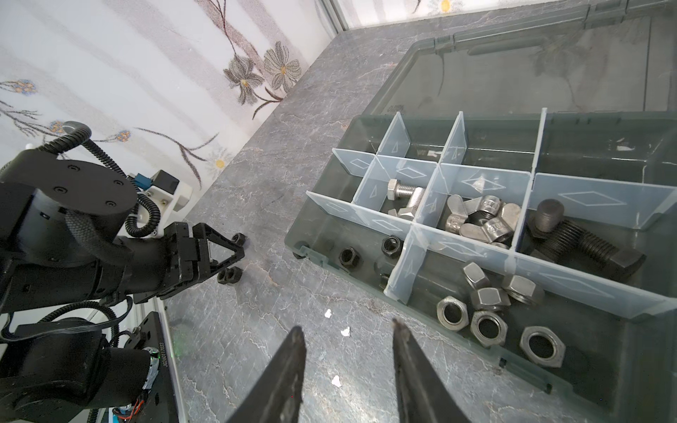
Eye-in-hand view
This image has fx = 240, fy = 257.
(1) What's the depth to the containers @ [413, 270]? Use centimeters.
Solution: 22.7
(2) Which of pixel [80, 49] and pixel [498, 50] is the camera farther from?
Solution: pixel [80, 49]
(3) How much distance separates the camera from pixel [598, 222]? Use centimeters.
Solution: 18.7
